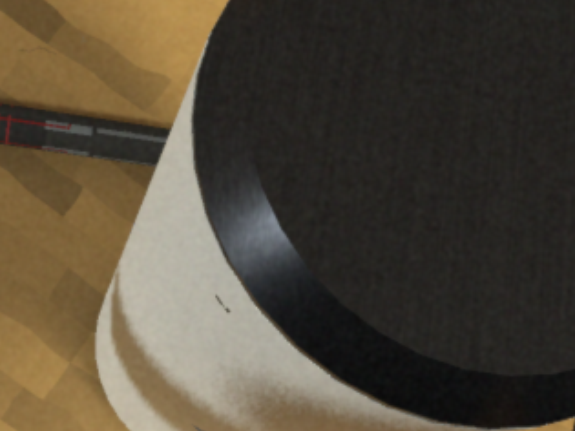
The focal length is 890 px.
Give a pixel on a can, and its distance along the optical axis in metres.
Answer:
[411, 201], 0.079 metres

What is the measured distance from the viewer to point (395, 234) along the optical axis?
0.078 metres

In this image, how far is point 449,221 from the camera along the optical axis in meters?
0.080

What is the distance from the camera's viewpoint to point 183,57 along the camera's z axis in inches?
8.92

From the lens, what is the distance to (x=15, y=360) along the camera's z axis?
0.636 feet

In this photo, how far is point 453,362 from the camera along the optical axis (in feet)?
0.249

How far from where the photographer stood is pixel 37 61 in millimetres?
216

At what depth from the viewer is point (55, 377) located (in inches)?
7.69
